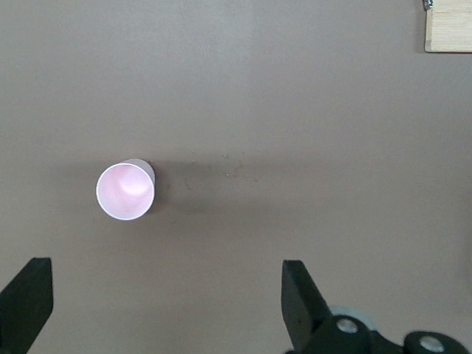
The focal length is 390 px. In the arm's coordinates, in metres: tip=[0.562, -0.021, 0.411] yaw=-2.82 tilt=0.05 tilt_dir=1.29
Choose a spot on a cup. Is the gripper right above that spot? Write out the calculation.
Cup: at (127, 184)
Where the gripper would land: (196, 125)
Error right in the picture ≈ -0.105 m
Error up in the picture ≈ -0.086 m
Picture right, in the arm's axes = (cos(yaw), sin(yaw)) = (cos(-2.82), sin(-2.82)) = (-0.949, -0.316)
Picture up, in the arm's axes = (-sin(yaw), cos(yaw)) = (0.316, -0.949)
Move = error right × picture right + error up × picture up = -0.105 × (-0.949, -0.316) + (-0.086) × (0.316, -0.949) = (0.072, 0.115) m
New position = tip + move = (0.562, -0.021) + (0.072, 0.115) = (0.634, 0.094) m
Length of the move = √(0.072² + 0.115²) = 0.136 m
Lined up (within 0.02 m)? 0.136 ≥ 0.02, so no
